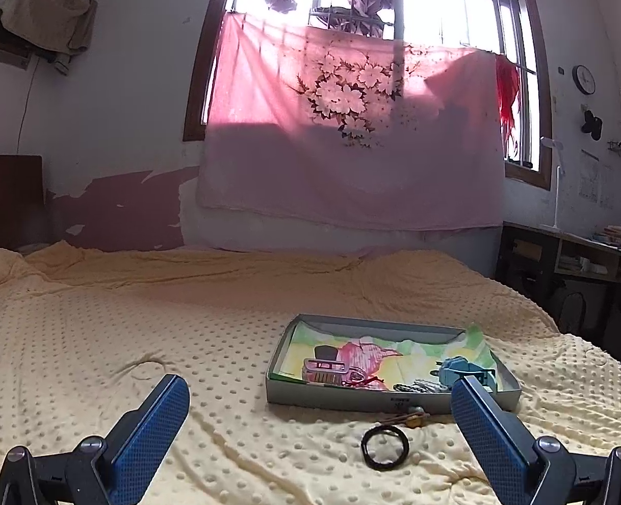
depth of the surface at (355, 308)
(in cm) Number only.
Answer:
87.6
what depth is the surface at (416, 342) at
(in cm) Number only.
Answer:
56.1
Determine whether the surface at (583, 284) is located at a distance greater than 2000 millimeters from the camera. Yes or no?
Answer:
no
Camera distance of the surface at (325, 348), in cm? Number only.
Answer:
42.2
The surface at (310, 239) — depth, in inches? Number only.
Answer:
51.4
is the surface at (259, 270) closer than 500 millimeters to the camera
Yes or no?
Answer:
no
